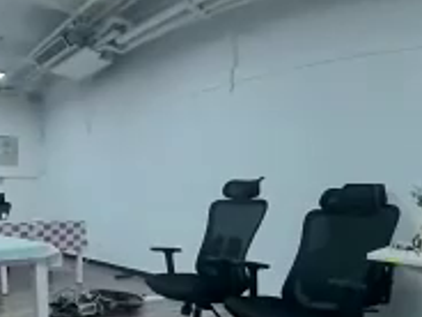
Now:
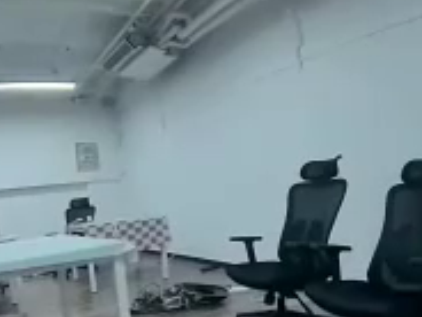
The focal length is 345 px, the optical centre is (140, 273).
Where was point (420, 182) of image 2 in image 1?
[337, 209]
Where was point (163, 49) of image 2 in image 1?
[99, 52]
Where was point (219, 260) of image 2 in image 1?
[135, 269]
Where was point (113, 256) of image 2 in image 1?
[36, 258]
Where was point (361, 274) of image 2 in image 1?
[276, 291]
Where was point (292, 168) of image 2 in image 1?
[214, 185]
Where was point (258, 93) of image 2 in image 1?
[187, 108]
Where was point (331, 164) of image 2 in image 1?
[253, 184]
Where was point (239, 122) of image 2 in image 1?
[165, 135]
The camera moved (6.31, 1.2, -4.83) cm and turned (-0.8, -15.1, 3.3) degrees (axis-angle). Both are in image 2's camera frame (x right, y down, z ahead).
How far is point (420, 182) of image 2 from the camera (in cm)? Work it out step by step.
Match in image 1: (337, 209)
Lens distortion: too large to triangulate
Depth by eye: about 149.9 cm
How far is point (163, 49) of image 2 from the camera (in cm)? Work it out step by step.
Match in image 1: (99, 52)
Lens distortion: too large to triangulate
Depth by eye: about 397.6 cm
